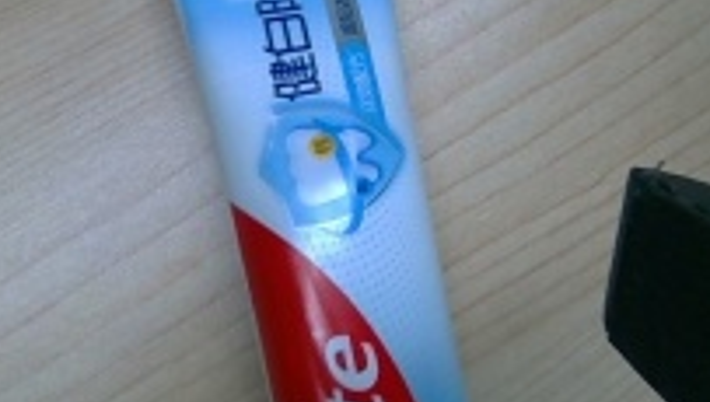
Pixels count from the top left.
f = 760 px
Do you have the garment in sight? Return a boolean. False
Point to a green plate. This photo doesn't show any green plate.
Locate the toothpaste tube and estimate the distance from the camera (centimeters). <334, 270>, 15.7 centimetres
